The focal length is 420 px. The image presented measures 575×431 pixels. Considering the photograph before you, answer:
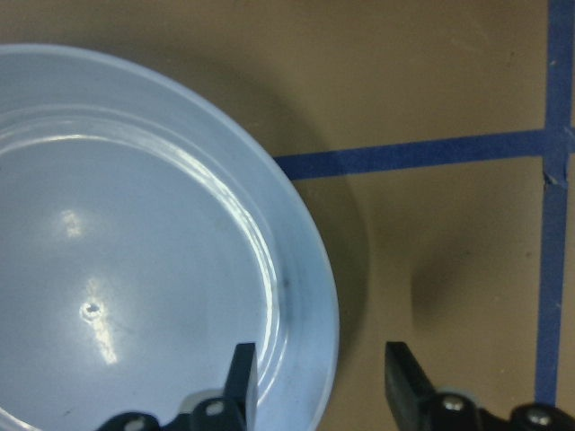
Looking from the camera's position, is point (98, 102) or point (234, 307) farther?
point (234, 307)

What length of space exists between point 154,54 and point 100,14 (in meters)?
0.023

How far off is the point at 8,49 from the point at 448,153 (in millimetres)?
155

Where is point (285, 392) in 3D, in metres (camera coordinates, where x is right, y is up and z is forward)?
(-0.002, -0.073, 0.172)

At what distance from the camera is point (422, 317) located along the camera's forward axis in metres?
0.176

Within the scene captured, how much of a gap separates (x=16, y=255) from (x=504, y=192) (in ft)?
0.642

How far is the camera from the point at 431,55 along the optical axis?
6.04 inches

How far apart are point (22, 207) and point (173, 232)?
0.059 metres

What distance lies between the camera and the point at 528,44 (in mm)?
152

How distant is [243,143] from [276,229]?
0.035 metres

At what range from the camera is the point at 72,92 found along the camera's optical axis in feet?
0.474

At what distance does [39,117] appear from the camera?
151 mm

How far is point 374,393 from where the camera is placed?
185mm

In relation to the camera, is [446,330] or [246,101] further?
[446,330]

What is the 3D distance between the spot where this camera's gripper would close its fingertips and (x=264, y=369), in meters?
0.028

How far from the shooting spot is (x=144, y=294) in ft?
0.559

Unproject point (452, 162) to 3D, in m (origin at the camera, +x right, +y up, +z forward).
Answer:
(0.063, 0.020, 0.162)

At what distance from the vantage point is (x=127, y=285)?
0.170 m

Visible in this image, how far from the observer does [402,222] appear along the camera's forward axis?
0.167 m

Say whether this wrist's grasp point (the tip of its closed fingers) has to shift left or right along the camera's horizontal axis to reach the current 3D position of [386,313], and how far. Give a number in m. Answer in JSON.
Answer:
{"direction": "right", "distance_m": 0.029}

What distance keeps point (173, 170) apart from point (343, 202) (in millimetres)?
67

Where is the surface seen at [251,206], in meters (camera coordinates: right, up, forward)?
(-0.014, 0.004, 0.157)

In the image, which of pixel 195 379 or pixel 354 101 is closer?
pixel 354 101

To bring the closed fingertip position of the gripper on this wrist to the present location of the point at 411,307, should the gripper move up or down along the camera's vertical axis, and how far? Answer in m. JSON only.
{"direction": "up", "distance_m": 0.019}

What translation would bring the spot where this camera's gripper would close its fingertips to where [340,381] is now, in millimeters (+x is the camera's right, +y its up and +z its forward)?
(11, -15, 23)
